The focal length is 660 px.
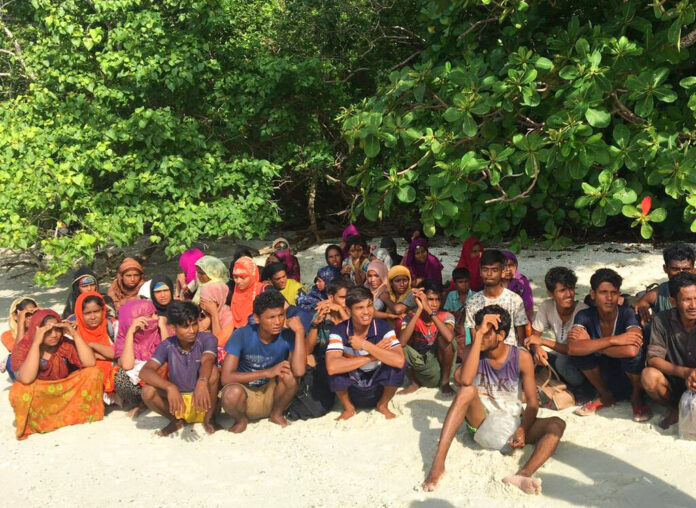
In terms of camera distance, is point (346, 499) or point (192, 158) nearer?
point (346, 499)

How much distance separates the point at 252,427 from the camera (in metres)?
4.95

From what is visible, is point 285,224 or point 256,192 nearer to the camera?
point 256,192

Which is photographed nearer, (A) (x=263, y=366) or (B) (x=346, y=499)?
(B) (x=346, y=499)

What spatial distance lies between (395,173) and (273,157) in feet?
15.8

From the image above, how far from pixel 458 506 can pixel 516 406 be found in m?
0.77

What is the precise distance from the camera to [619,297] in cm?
469

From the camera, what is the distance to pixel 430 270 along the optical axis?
23.2 ft

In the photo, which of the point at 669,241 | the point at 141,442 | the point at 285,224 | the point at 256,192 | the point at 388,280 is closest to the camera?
the point at 141,442

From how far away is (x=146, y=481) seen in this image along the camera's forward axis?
4242 mm

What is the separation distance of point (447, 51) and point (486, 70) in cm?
91

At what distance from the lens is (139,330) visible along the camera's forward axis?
5.39 m

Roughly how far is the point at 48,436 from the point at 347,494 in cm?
248

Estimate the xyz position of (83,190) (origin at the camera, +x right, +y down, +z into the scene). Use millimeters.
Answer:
(-2931, -704, 7359)

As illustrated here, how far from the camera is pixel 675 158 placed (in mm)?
4227

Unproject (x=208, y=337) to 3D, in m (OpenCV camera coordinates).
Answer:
(-1.04, 0.62, 4.95)

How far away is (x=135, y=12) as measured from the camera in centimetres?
816

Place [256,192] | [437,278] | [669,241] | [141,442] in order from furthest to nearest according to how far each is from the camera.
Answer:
[669,241] → [256,192] → [437,278] → [141,442]

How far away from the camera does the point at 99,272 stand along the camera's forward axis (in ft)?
35.1

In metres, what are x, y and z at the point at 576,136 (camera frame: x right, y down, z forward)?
(1.55, -0.80, 4.51)

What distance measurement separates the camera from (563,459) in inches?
160

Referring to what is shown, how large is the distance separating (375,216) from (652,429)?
2.45 metres

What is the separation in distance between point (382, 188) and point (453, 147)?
2.06 feet
